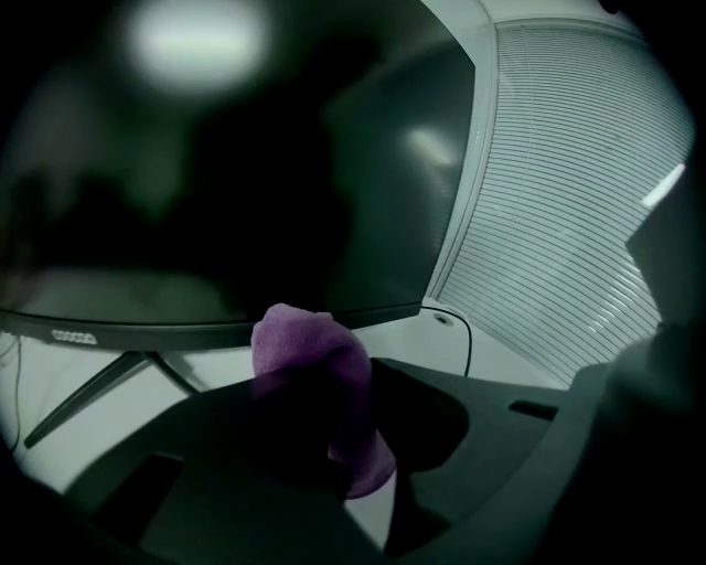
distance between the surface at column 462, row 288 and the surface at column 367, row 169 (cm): 64.9
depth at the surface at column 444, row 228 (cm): 16.8
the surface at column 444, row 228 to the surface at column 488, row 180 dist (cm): 60.7
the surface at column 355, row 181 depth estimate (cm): 9.8
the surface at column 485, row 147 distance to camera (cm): 43.3
